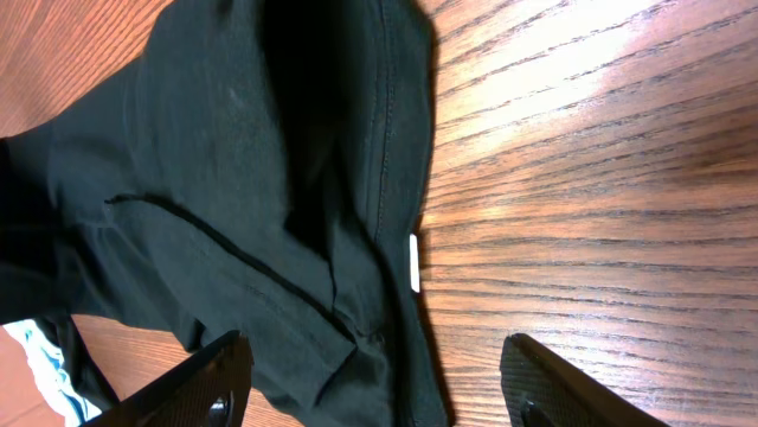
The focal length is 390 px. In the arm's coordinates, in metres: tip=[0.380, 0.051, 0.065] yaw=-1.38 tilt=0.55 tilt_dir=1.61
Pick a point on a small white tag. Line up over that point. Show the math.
Small white tag: pixel (415, 242)
Spot straight below the gripper: (472, 244)
Error right in the picture ≈ -0.025 m
Error up in the picture ≈ -0.004 m
Picture right, in the arm's axes = (cos(yaw), sin(yaw)) = (cos(-1.38), sin(-1.38)) = (0.190, -0.982)
Picture up, in the arm's axes = (-sin(yaw), cos(yaw)) = (0.982, 0.190)
Move = error right × picture right + error up × picture up = -0.025 × (0.190, -0.982) + (-0.004) × (0.982, 0.190) = (-0.009, 0.024) m
New position = tip + move = (0.380, 0.051) + (-0.009, 0.024) = (0.371, 0.075) m
Distance to move = √((-0.009)² + 0.024²) = 0.026 m
Lined up to begin with (within 0.02 m)? 0.026 ≥ 0.02, so no
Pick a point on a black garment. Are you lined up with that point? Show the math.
Black garment: pixel (227, 171)
Spot straight below the gripper: (472, 244)
Error right in the picture ≈ -0.096 m
Error up in the picture ≈ 0.026 m
Picture right, in the arm's axes = (cos(yaw), sin(yaw)) = (cos(-1.38), sin(-1.38)) = (0.190, -0.982)
Picture up, in the arm's axes = (-sin(yaw), cos(yaw)) = (0.982, 0.190)
Move = error right × picture right + error up × picture up = -0.096 × (0.190, -0.982) + 0.026 × (0.982, 0.190) = (0.007, 0.099) m
New position = tip + move = (0.380, 0.051) + (0.007, 0.099) = (0.387, 0.150) m
Distance to move = √(0.007² + 0.099²) = 0.099 m
Lined up (within 0.02 m)? 0.099 ≥ 0.02, so no
